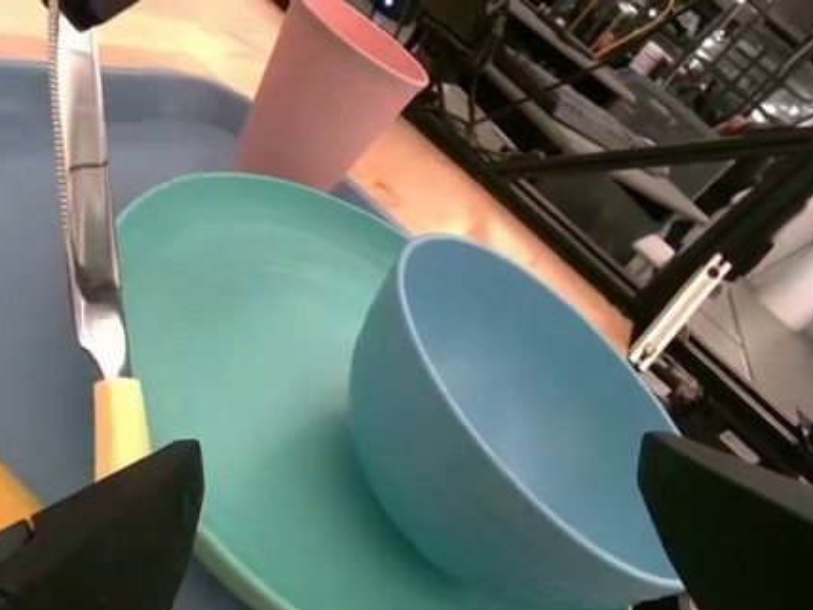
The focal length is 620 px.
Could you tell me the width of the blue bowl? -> 12.0 cm
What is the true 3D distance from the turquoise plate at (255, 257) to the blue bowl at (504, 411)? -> 14.1 cm
